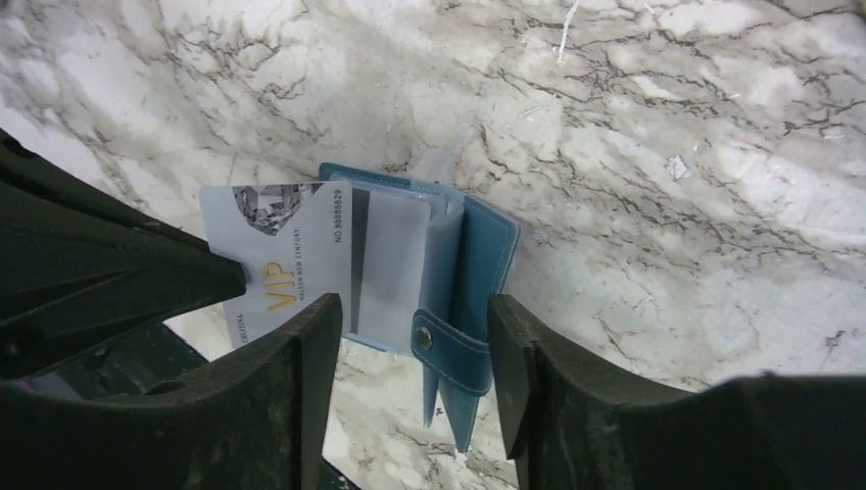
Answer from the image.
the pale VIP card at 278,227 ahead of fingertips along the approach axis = 33 mm
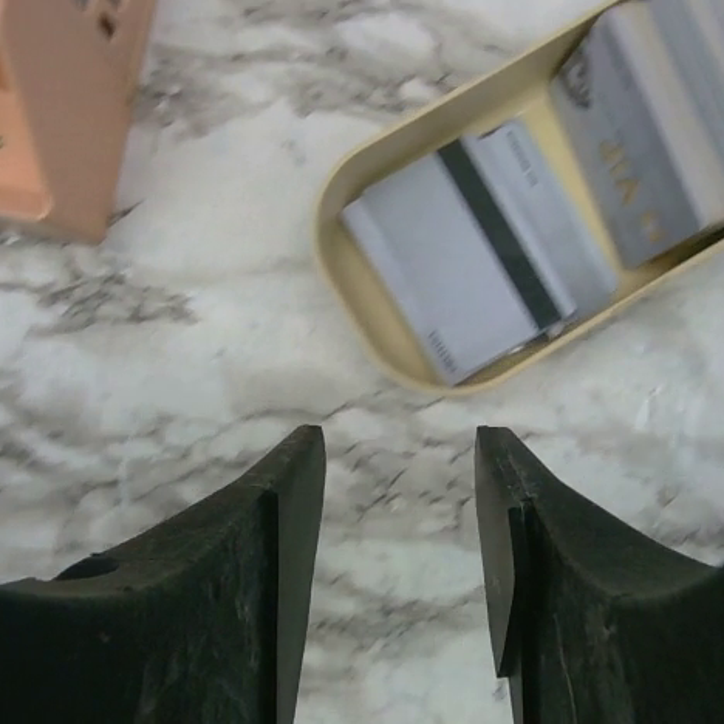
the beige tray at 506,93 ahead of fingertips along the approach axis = 173 mm
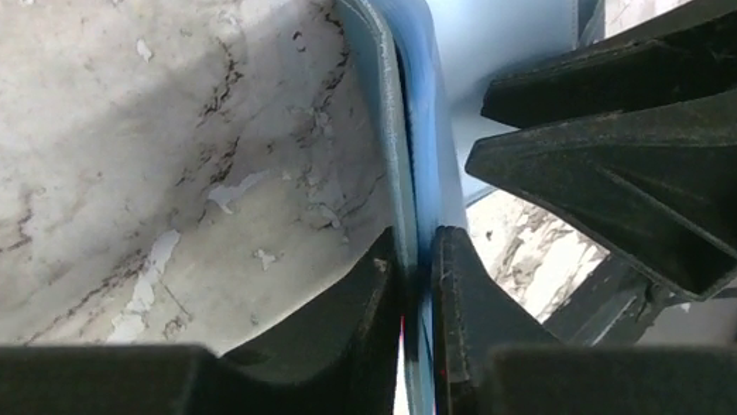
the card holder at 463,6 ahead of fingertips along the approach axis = 72 mm
